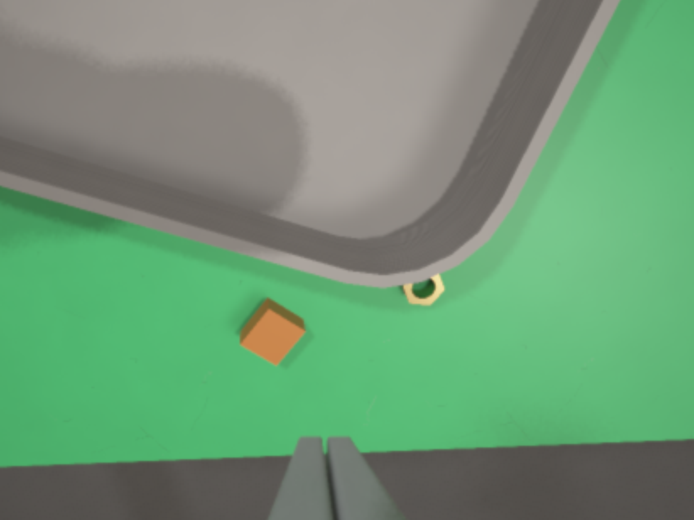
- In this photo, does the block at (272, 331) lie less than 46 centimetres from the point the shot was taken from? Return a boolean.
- True
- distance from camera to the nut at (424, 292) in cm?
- 33.2 centimetres.
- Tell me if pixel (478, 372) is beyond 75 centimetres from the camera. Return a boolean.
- False
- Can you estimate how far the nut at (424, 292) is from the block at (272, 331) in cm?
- 8.4 centimetres.
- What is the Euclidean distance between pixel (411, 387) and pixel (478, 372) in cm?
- 4.0 centimetres.
